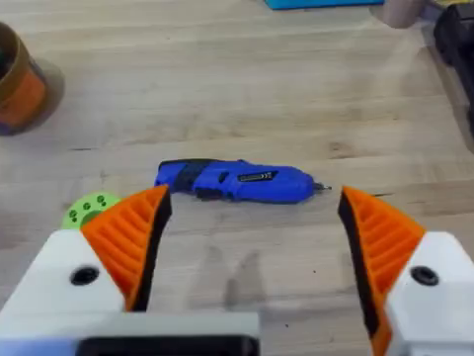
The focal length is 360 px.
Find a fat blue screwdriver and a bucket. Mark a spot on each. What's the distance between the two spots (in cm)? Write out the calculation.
Fat blue screwdriver: at (217, 179), depth ~ 45.4 cm
Bucket: at (2, 110), depth ~ 48.5 cm
Difference across the image ~ 30.6 cm
Depth difference = 48.5 - 45.4 = 3.1 cm
Total distance = sqrt(difference across the image**2 + depth difference**2) = sqrt(30.6**2 + 3.1**2) = 30.8 cm
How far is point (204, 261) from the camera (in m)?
0.463
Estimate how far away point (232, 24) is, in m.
0.608
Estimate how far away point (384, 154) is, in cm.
51.3
